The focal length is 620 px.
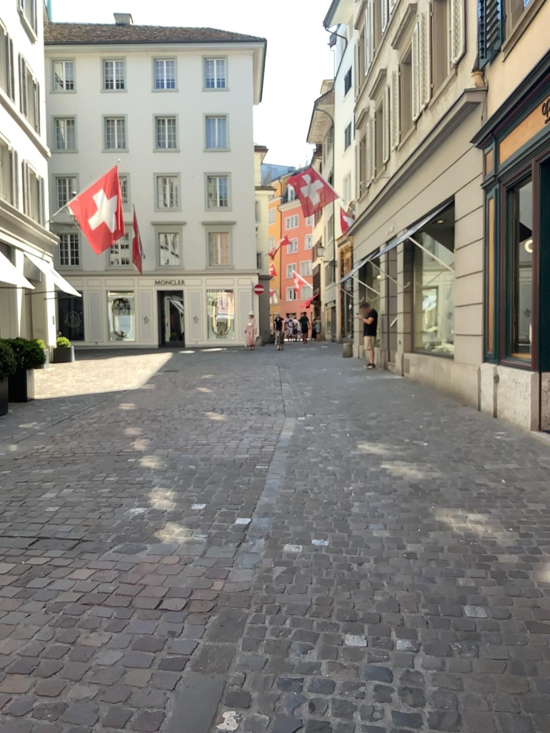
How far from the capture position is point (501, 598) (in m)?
2.72

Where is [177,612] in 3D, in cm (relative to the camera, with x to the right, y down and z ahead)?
(-42, 105, 260)

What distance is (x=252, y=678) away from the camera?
215 centimetres

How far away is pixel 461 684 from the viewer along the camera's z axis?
211cm

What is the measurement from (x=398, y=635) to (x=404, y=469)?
255 cm

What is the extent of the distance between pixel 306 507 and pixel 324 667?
5.97 feet

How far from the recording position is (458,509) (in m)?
3.93

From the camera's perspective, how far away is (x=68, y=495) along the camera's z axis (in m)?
4.31

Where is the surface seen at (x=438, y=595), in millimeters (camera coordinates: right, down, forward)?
(725, 1034, 2752)

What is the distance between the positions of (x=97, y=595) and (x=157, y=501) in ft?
4.49

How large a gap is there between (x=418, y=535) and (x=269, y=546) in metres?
0.86

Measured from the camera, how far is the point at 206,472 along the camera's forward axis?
4871mm

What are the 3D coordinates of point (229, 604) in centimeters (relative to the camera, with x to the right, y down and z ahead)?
(-20, 104, 268)

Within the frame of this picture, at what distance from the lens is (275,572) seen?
9.85 feet

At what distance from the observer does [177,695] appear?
2.06 metres

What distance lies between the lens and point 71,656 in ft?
7.56
